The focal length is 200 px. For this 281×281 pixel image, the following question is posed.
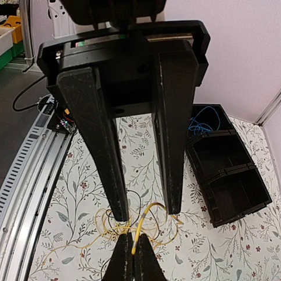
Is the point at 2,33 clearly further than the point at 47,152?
Yes

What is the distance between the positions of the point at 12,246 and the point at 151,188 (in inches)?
14.31

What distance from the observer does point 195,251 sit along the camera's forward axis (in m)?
0.41

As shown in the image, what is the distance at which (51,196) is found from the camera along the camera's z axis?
0.43 metres

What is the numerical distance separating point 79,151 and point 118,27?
1.482 ft

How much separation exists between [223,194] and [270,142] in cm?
40.2

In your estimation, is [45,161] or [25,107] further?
[25,107]

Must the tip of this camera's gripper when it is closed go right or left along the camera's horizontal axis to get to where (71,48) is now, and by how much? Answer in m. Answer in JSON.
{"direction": "left", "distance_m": 0.033}

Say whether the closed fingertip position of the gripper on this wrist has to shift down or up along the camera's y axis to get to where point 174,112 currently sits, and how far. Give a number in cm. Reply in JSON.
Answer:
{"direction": "up", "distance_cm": 6.5}

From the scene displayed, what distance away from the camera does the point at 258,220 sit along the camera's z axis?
1.609 ft

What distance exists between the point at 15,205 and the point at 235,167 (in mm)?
555

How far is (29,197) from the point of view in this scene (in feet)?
1.34

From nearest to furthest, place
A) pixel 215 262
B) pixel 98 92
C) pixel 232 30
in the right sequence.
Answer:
pixel 98 92
pixel 215 262
pixel 232 30

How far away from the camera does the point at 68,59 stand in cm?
9.1

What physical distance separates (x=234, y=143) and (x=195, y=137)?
0.479 ft

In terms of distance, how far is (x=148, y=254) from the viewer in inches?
2.83

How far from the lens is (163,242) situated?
41.5cm

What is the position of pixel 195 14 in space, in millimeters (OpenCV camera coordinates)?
(175, -388, 518)

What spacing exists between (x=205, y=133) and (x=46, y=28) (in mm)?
645

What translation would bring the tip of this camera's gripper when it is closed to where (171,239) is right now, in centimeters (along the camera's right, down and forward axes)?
(7.7, 17.7, 33.0)

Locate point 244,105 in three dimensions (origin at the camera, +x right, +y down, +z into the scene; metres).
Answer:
(0.442, -0.149, 0.762)

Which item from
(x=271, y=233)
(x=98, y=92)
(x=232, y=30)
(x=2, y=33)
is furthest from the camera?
(x=2, y=33)

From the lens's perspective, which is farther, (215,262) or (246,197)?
(246,197)

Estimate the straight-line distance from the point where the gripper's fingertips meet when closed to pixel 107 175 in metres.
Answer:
0.04

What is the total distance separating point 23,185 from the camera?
41.6cm

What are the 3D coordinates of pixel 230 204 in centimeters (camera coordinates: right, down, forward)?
(25.6, 18.0, 50.5)

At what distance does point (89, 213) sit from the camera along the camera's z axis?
42.2cm
